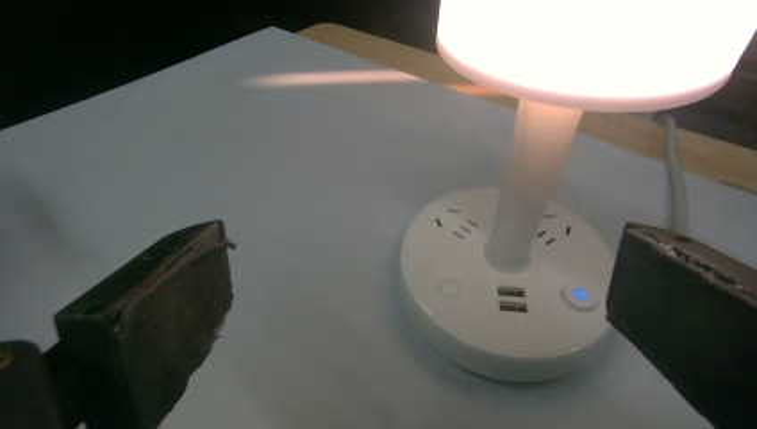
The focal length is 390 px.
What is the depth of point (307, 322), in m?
0.221
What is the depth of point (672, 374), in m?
0.072
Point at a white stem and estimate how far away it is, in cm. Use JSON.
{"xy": [545, 122], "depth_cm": 14.2}
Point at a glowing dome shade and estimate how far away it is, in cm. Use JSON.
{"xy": [611, 56], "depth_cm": 10.2}
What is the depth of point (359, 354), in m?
0.206
